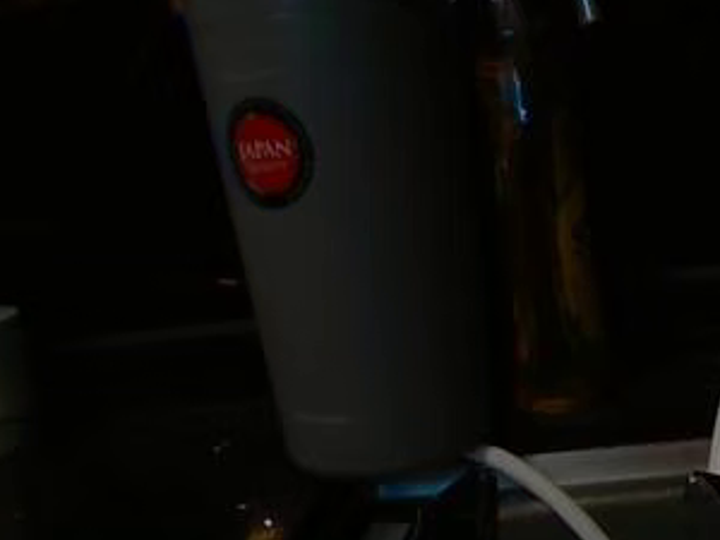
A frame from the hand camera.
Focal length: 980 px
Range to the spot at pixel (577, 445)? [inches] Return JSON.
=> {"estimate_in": 19.7}
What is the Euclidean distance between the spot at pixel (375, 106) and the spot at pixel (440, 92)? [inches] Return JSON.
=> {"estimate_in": 1.4}
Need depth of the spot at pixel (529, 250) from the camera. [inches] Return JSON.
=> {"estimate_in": 20.1}
